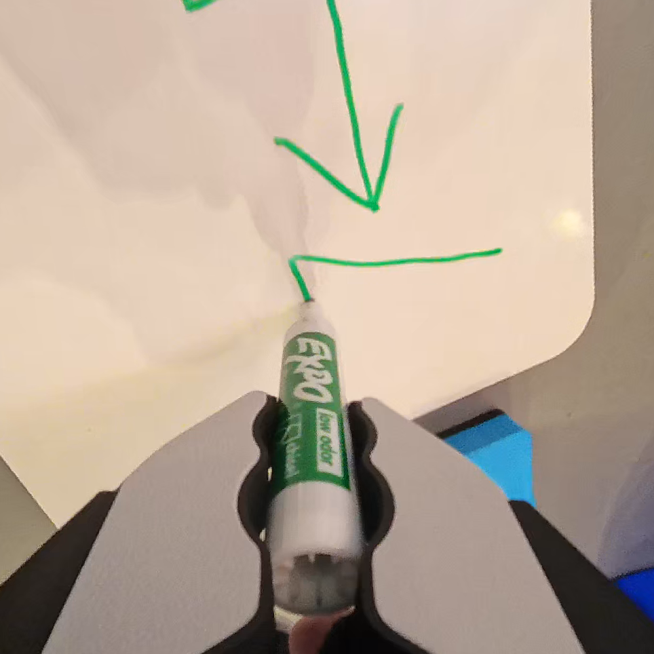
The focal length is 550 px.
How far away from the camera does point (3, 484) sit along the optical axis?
17.6 cm

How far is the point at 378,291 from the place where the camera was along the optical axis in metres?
0.202

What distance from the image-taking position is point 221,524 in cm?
8.3

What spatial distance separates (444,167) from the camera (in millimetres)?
197

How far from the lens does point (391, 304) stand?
20.5 cm

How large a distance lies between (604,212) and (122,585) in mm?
217

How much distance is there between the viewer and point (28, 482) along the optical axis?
17.9 centimetres

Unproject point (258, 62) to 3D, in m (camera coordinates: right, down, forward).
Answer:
(-0.020, -0.070, 0.170)

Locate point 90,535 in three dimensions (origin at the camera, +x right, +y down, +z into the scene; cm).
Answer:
(-3.7, 3.3, 7.9)

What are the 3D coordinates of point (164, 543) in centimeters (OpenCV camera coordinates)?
(-2.5, 3.4, 7.8)

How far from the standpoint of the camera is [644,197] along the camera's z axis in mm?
228

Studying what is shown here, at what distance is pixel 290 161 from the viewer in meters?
0.179

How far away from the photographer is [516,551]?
7.9 centimetres
